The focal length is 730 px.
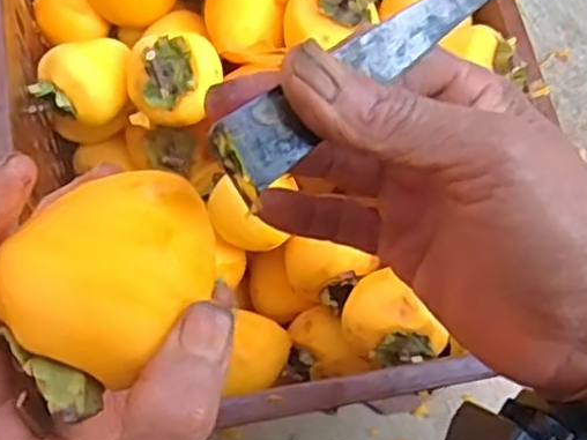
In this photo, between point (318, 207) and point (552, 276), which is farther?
point (318, 207)

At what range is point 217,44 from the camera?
49.4 centimetres

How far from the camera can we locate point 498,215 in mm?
192

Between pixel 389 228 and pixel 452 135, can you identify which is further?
pixel 389 228

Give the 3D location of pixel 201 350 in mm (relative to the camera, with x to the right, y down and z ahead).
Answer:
(-24, 35, 192)

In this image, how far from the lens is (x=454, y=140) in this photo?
193 mm

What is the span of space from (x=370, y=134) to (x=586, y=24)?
69.0 centimetres

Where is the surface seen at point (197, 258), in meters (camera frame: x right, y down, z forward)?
(-0.027, 0.011, 0.206)

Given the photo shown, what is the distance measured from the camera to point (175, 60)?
0.455 meters

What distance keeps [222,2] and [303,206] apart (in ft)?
0.937

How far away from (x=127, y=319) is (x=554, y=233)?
113mm

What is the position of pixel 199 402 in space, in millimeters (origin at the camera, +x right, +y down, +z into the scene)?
(-24, 47, 185)

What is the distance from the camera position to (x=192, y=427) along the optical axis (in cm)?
18.2

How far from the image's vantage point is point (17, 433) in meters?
0.198

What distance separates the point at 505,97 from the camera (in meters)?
0.222

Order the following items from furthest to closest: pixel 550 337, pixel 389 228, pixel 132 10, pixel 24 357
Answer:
pixel 132 10 → pixel 389 228 → pixel 550 337 → pixel 24 357

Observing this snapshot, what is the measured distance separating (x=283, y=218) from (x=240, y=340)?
0.705 ft

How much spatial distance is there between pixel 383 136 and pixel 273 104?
0.032 m

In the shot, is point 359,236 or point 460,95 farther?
point 359,236

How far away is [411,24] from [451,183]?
0.189ft

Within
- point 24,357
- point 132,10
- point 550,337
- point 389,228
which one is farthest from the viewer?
point 132,10

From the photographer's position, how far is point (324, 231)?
0.871 ft

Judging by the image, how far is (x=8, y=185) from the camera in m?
0.197
